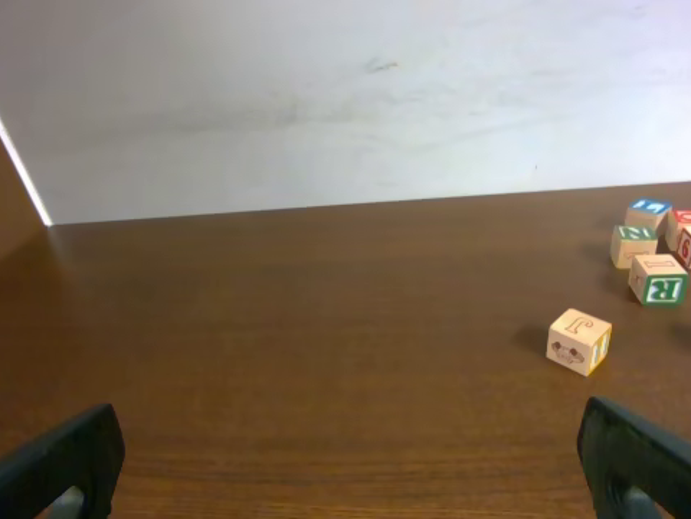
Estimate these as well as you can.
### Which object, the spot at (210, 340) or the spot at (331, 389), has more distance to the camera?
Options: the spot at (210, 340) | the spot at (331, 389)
the spot at (210, 340)

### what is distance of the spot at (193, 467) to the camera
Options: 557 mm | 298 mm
298 mm

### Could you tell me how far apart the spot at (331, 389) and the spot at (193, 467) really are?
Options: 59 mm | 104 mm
104 mm

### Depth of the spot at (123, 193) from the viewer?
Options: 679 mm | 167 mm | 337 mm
679 mm

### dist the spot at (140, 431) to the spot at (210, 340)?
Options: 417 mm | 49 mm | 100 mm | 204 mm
100 mm

